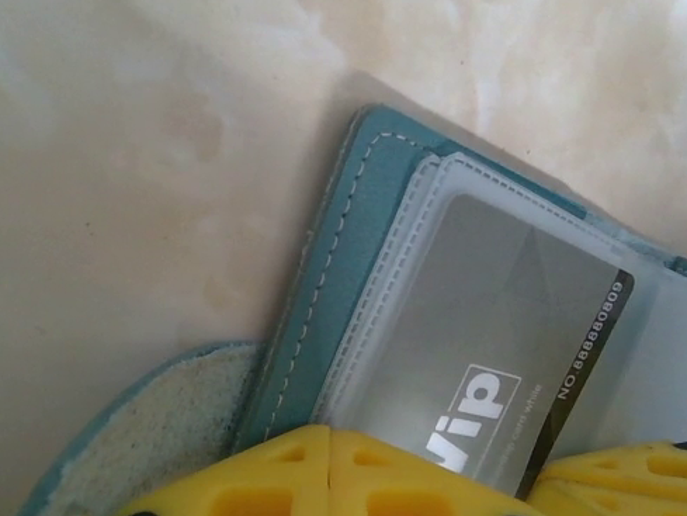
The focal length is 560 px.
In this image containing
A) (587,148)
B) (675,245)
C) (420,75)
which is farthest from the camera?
(675,245)

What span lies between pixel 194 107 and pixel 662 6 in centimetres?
10.2

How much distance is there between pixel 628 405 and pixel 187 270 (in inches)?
4.60

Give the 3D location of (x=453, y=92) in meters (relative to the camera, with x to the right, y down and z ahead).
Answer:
(0.019, -0.028, 0.095)

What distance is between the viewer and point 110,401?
0.079 metres

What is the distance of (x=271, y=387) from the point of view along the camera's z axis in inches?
3.38

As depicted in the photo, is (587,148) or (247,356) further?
(587,148)

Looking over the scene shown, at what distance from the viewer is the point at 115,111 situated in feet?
0.227

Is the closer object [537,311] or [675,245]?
[537,311]

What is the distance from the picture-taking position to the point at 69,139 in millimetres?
67

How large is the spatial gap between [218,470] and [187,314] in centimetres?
2.2

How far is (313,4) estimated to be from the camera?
7.8 cm

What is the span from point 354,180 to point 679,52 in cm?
9.0

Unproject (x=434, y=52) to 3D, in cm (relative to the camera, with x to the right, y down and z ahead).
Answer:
(1.5, -3.4, 9.1)

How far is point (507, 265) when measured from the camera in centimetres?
10.3

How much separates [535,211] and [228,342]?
0.060 meters

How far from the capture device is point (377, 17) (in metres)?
0.084

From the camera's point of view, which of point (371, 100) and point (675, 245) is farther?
point (675, 245)

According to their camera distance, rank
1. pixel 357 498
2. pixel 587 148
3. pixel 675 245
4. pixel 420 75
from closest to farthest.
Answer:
pixel 357 498 → pixel 420 75 → pixel 587 148 → pixel 675 245

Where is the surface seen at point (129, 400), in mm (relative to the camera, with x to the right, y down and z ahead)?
(-31, 20, 79)

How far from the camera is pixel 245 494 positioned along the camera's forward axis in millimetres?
71

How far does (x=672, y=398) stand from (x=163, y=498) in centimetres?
14.1

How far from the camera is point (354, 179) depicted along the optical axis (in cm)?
8.4
